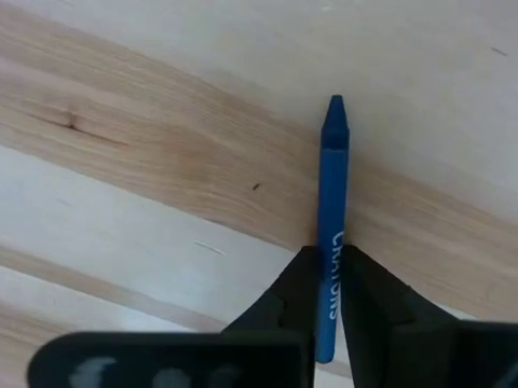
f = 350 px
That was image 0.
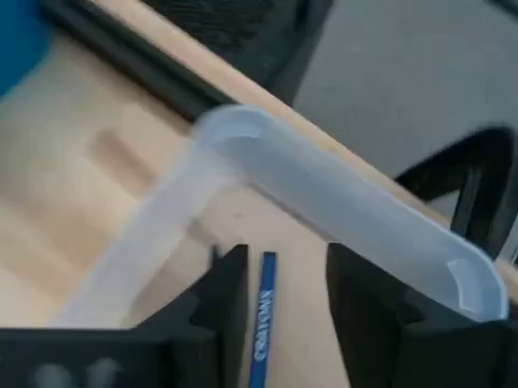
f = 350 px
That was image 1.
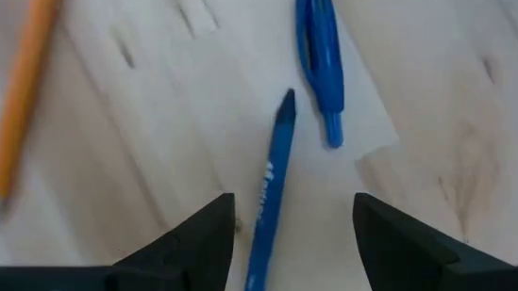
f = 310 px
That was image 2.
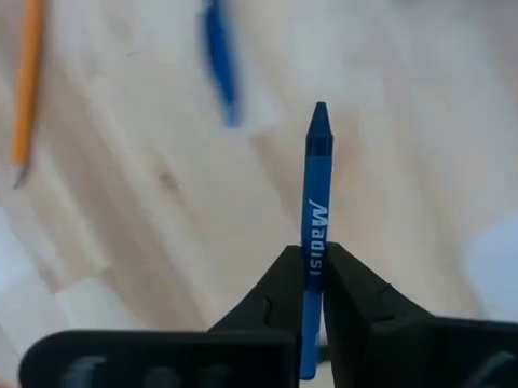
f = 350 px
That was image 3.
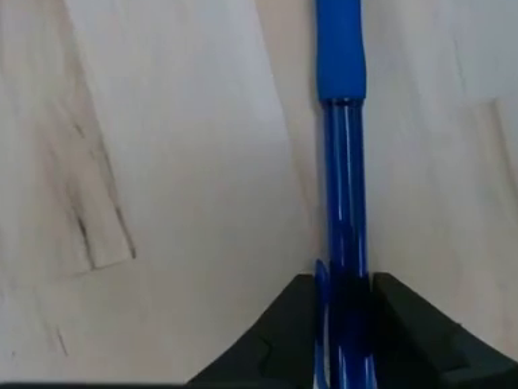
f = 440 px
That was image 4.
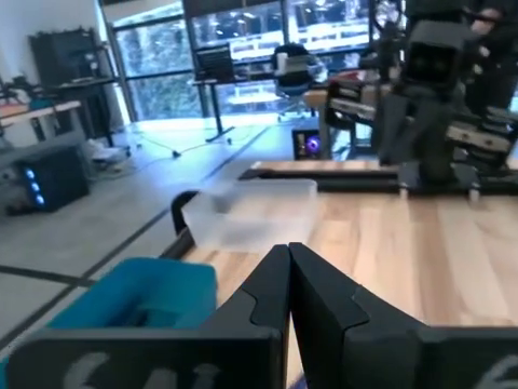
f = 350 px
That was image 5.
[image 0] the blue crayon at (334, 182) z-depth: 89 millimetres
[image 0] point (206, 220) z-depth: 110 millimetres
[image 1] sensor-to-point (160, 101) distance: 204 millimetres
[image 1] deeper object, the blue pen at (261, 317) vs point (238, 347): the blue pen at (261, 317)
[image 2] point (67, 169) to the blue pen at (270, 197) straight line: 78 millimetres
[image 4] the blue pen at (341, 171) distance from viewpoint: 101 millimetres
